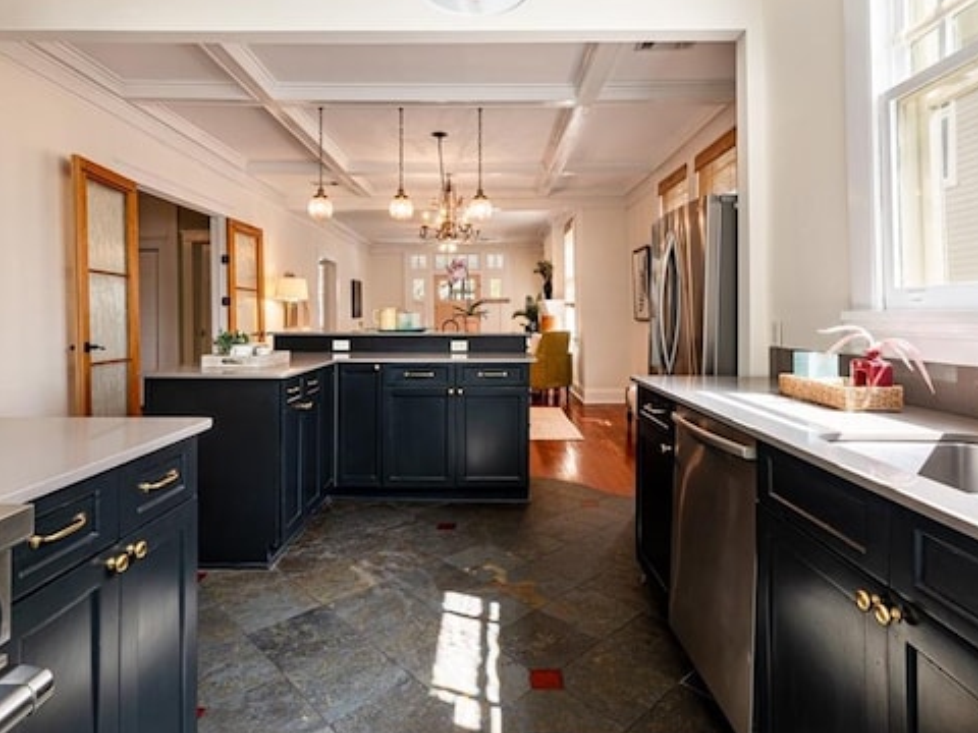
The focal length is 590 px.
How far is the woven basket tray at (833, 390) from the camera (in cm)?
175.0
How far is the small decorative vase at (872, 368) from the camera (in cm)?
180.3
